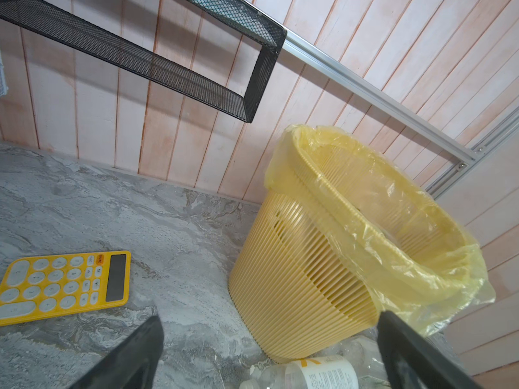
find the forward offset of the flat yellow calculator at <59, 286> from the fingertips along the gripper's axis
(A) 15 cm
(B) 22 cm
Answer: A
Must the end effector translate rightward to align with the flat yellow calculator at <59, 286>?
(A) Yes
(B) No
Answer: B
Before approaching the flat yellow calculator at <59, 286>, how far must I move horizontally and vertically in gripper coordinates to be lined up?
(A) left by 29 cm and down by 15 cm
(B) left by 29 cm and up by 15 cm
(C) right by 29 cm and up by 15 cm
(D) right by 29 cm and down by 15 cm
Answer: A
